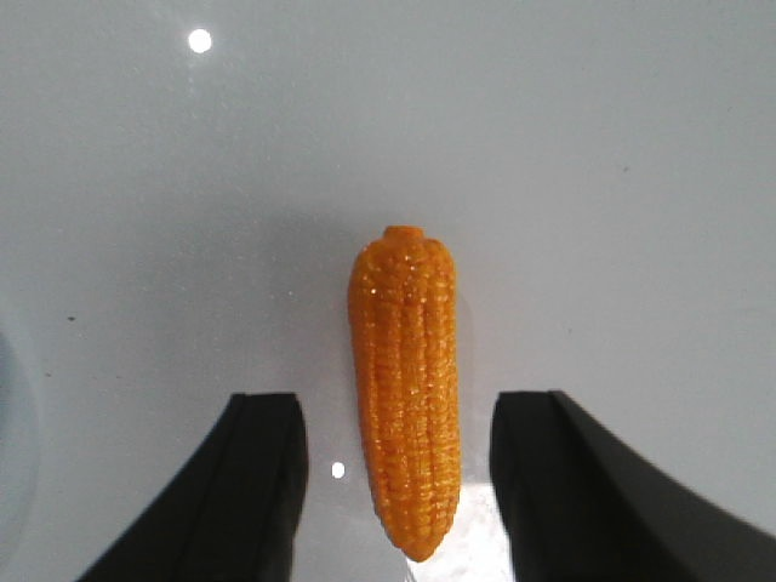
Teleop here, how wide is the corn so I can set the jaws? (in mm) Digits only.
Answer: 40
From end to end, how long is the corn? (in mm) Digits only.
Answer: 138
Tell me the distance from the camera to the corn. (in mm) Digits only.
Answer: 240
